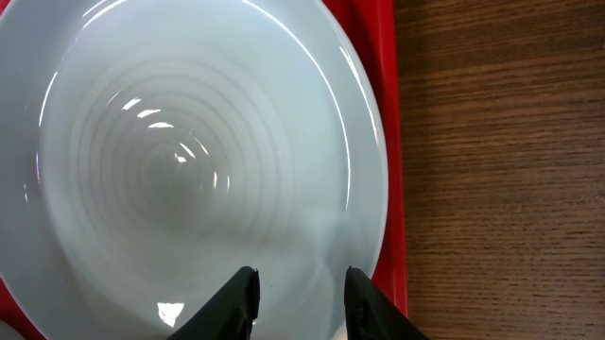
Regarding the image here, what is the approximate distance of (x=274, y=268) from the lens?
0.419 feet

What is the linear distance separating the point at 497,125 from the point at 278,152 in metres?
0.081

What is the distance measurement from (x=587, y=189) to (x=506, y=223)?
2.7cm

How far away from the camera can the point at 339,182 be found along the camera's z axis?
11.7cm

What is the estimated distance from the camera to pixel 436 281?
0.119 m

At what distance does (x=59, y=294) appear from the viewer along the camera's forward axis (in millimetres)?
152

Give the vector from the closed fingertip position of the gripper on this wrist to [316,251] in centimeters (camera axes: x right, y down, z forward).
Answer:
(0.7, -0.2, 2.6)

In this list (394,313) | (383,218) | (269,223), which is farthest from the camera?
(269,223)

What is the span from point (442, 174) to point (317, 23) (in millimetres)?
71

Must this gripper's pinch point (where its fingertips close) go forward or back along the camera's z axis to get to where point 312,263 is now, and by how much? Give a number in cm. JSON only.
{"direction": "forward", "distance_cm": 2.7}

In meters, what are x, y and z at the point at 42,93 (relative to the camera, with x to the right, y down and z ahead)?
(-0.125, -0.036, 0.147)

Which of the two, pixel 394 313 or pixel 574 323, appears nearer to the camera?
pixel 394 313

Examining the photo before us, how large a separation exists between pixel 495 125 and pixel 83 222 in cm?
18.8

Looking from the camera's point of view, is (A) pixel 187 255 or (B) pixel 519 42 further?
(A) pixel 187 255

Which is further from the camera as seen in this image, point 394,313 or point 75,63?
point 75,63

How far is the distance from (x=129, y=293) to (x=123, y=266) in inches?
0.54

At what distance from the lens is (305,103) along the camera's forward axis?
116 millimetres

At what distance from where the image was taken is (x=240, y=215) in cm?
13.0

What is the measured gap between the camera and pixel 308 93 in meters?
0.115

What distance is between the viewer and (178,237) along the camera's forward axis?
0.139 m

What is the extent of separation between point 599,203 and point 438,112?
61 mm

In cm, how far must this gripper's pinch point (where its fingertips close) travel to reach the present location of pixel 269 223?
3.6

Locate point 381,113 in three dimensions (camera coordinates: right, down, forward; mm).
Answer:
(29, -20, 108)

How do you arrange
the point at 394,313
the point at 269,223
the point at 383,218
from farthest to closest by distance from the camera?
the point at 269,223 → the point at 383,218 → the point at 394,313

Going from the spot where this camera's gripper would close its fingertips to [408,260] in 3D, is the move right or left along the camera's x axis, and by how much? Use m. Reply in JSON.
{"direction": "right", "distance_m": 0.044}

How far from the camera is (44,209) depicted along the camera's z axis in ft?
0.513

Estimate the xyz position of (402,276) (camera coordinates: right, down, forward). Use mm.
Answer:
(37, 39, 111)
